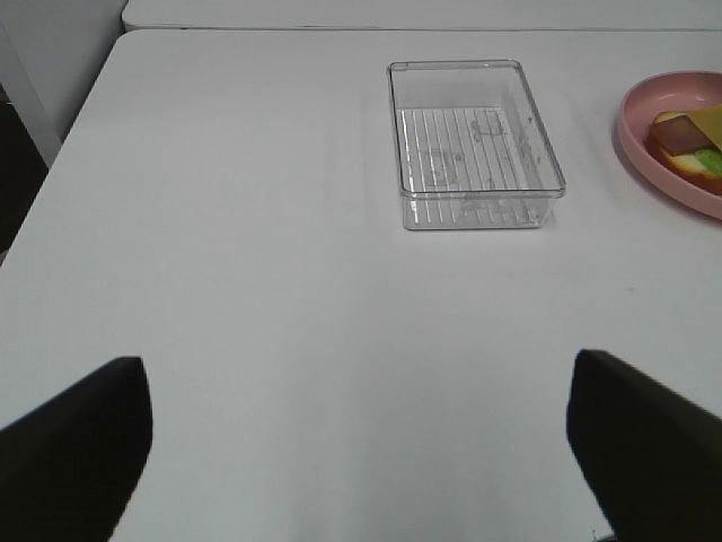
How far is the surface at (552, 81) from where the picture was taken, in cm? Approximately 62.4 centimetres
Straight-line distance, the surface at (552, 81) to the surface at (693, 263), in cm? Approximately 26.4 centimetres
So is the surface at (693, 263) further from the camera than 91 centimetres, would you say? No
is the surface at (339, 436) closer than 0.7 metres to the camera Yes
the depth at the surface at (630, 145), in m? Approximately 0.524 metres
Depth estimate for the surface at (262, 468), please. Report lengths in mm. Approximately 348 millimetres
